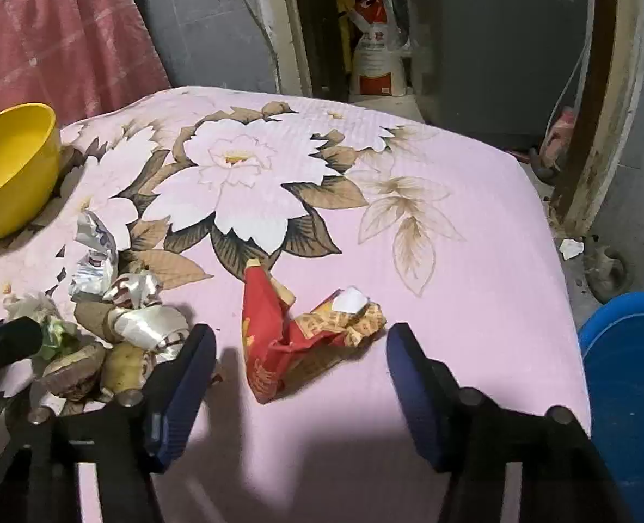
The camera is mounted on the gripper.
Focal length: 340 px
Q1. Find the real distance, not the image one, between the red wrapper @ (273, 337) and the flowered pink cloth @ (466, 240).
A1. My estimate is 10.2 cm.

Q2. What distance separates the red wrapper @ (273, 337) from the camera?
A2. Roughly 10.5 cm.

Q3. how far between pixel (76, 494) and pixel (237, 238)
A3. Roughly 13.3 cm.

Q4. Pixel (60, 395) from pixel (129, 221), distance?
A4. Close to 11.1 cm.

Q5. What's the camera depth reading for the flowered pink cloth @ (466, 240)?
A5. Roughly 15.0 cm from the viewpoint.

